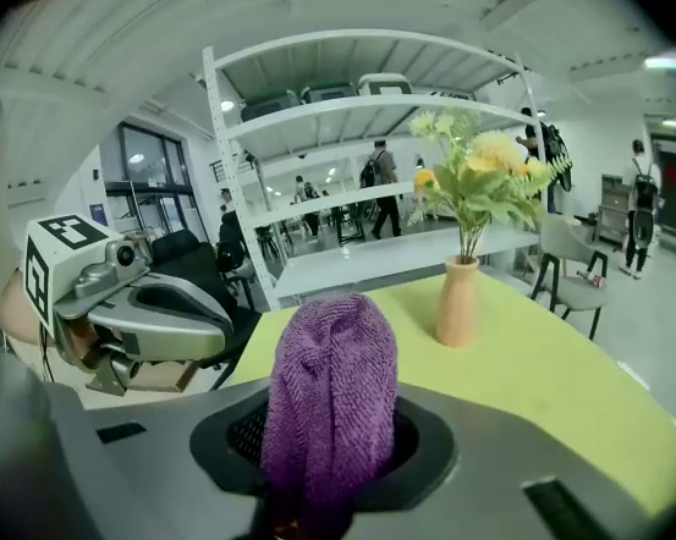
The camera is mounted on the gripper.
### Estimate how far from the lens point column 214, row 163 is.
Estimated at 541.6 cm.

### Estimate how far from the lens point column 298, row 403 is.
Estimated at 6.1 cm.

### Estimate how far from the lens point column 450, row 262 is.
Estimated at 24.1 cm.

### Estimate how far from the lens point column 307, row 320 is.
Estimated at 8.7 cm.

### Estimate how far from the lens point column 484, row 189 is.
Estimated at 18.0 cm.

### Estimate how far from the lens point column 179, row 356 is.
Estimated at 9.3 cm.

